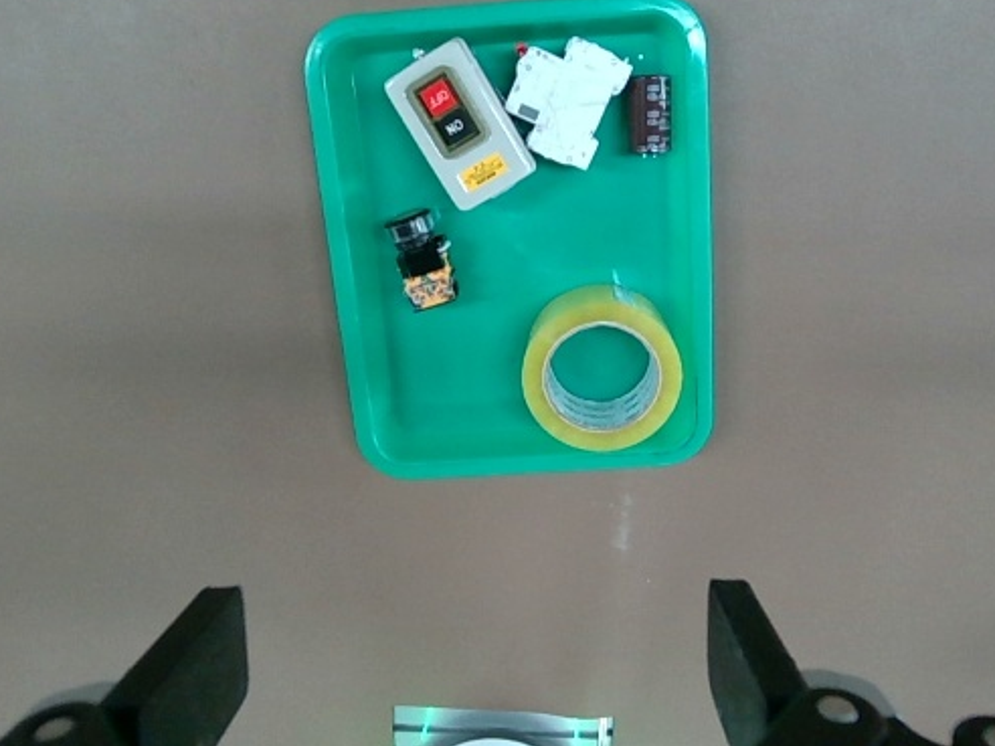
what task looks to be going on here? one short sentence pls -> It looks like a robot gripper is positioned to pick or sort parts in a tray, though nothing is being held between its jaws.
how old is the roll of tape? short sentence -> I can't tell the tape's age from a photo.
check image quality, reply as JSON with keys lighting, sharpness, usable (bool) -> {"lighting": "adequate, with some glare on shiny surfaces", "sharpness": "slightly soft, fine text hard to read", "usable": true}
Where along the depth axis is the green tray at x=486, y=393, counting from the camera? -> Roughly 23.6 inches
